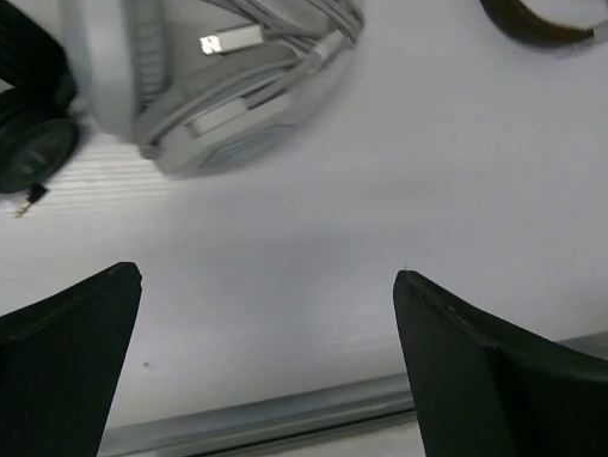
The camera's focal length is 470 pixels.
If I pad the canvas so the headphones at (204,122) ends up centred, which side needs no padding, right or left? right
To turn away from the earcup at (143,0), should the wrist camera pan right or left? right
If this photo were rotated 180 degrees, would the earcup end up left of centre? no
